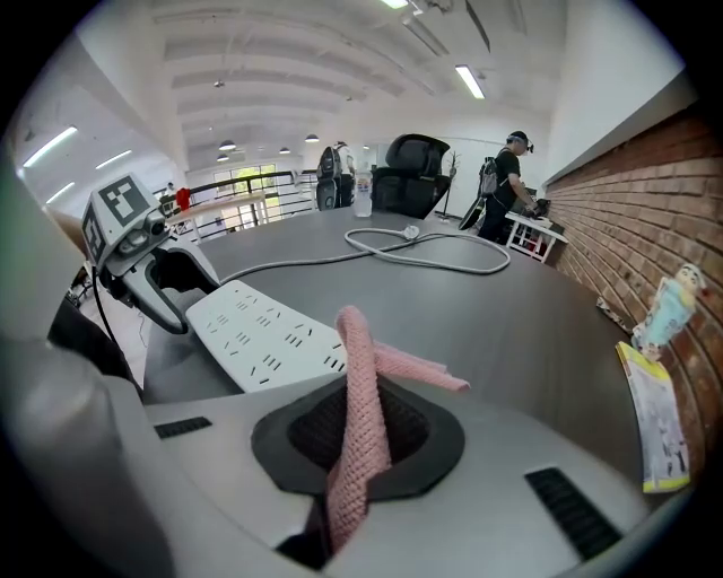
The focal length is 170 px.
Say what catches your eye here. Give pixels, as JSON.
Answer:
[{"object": "pink cloth", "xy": [363, 418]}, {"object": "dark table", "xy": [531, 329]}]

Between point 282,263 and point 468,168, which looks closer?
point 282,263

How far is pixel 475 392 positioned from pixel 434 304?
12.4 cm

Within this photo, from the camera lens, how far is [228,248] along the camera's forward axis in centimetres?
37.4

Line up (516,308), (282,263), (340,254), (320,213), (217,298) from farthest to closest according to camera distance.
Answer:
(320,213)
(340,254)
(282,263)
(516,308)
(217,298)

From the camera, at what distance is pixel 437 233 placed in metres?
0.488

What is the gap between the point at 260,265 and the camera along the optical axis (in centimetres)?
28.7

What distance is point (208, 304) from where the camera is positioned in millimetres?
163

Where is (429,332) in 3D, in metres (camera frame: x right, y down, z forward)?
(0.076, 0.052, 0.184)

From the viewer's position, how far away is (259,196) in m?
1.571

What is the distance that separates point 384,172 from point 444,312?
70.7 cm

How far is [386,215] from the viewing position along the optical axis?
0.670 meters

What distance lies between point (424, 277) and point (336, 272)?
0.493 ft

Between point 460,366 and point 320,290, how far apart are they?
0.199 meters

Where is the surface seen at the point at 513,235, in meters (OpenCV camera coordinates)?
(1.409, -0.484, 1.255)

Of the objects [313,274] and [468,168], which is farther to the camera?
[468,168]

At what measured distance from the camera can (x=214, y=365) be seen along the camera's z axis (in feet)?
0.435

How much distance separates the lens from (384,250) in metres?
0.361
